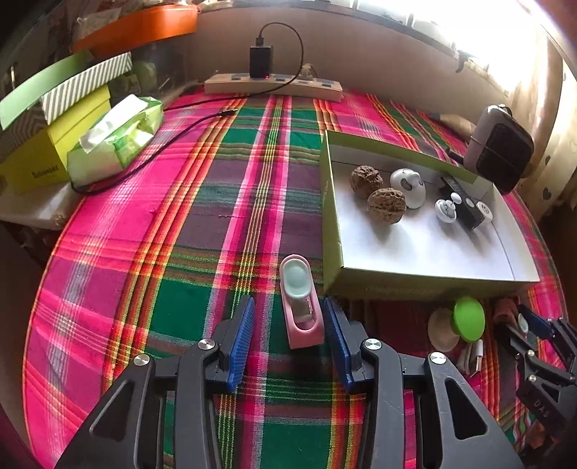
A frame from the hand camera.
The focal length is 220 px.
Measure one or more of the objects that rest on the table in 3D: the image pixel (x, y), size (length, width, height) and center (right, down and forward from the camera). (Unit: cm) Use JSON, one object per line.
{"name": "pink plastic peeler", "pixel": [304, 320], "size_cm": [4.7, 1.8, 2.4], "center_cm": [0.6, 3.8, 11.6]}

